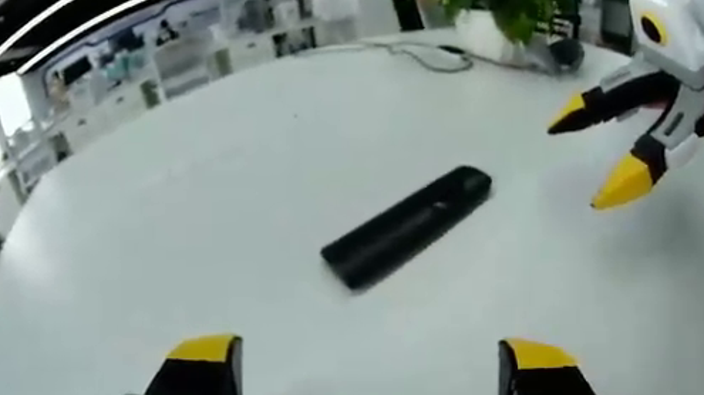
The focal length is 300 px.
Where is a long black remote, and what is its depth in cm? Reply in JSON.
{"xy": [388, 239], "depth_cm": 19.9}
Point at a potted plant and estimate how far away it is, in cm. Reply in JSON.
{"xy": [502, 2], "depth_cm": 50.0}
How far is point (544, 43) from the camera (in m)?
0.523
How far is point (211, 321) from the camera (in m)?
0.162
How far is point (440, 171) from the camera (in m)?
0.278
